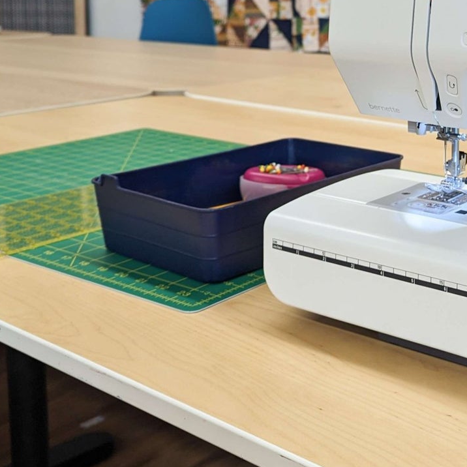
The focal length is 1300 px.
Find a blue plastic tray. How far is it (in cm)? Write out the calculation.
Pixel: (197, 214)
Edges: (104, 237), (398, 155)
Size in the image = √((398 − 104)² + (237 − 155)²) = 305 px
Actual size ≈ 24.6 cm
Distance from the camera = focal length × actual size ÷ size in the image = 1300 × 24.6 ÷ 305 = 104.9 cm
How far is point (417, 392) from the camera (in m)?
0.85
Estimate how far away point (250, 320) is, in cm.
94.4
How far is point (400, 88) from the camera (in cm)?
96.5
